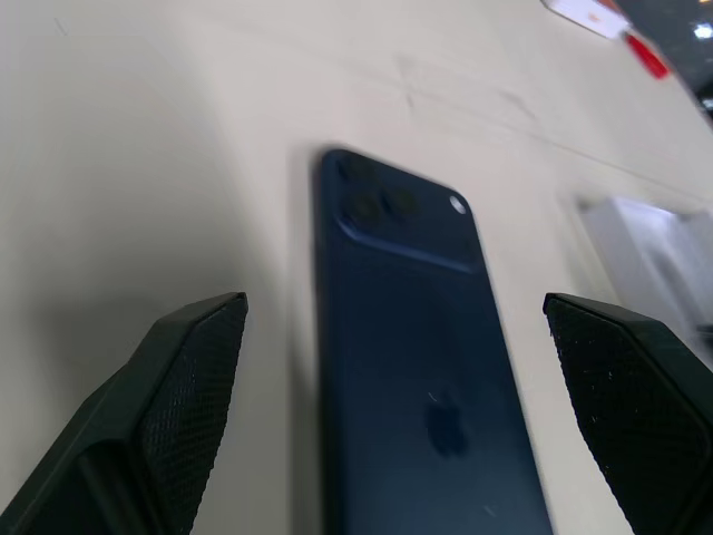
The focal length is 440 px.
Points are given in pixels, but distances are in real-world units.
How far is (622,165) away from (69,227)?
424 mm

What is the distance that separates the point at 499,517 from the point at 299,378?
8.0 centimetres

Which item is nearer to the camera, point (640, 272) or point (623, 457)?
point (623, 457)

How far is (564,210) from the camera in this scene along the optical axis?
28.9 centimetres

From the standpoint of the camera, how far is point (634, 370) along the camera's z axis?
7.0cm

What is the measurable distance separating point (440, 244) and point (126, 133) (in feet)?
0.408

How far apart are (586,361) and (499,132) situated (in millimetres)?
243

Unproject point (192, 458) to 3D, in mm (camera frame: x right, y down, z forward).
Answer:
(-27, 30, 71)

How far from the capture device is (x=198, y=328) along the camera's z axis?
75 mm

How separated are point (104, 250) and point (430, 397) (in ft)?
0.360

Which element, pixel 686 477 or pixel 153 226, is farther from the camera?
pixel 153 226

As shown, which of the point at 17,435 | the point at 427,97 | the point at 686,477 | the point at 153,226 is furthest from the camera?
the point at 427,97

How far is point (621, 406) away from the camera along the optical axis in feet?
0.241

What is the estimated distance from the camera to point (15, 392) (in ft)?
0.320

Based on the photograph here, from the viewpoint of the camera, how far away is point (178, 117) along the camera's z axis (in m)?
0.157

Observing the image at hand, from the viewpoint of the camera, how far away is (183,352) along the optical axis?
6.9 centimetres

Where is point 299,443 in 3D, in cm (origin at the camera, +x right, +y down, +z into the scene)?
(-1.6, 4.8, 12.5)

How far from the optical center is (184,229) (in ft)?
0.448

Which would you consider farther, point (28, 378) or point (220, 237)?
point (220, 237)

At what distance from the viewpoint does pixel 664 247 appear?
319mm

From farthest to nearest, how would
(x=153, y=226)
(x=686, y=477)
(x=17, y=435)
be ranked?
(x=153, y=226)
(x=17, y=435)
(x=686, y=477)

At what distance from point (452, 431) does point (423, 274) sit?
0.059m

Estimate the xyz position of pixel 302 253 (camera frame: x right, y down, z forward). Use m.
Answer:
(-0.019, -0.007, 0.157)
